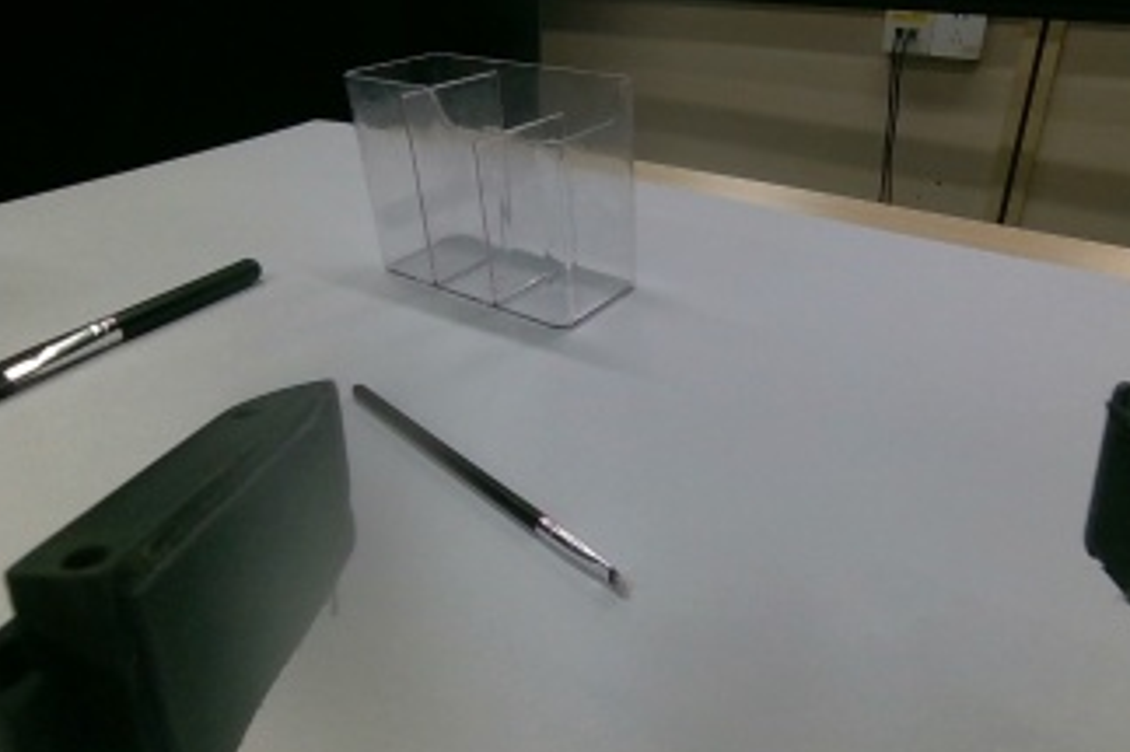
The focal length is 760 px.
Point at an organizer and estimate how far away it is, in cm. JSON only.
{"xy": [495, 138], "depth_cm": 30.9}
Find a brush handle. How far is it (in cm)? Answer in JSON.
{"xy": [162, 309], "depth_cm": 34.9}
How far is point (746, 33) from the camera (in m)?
1.49
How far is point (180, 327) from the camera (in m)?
0.35
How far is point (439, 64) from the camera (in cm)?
38.5
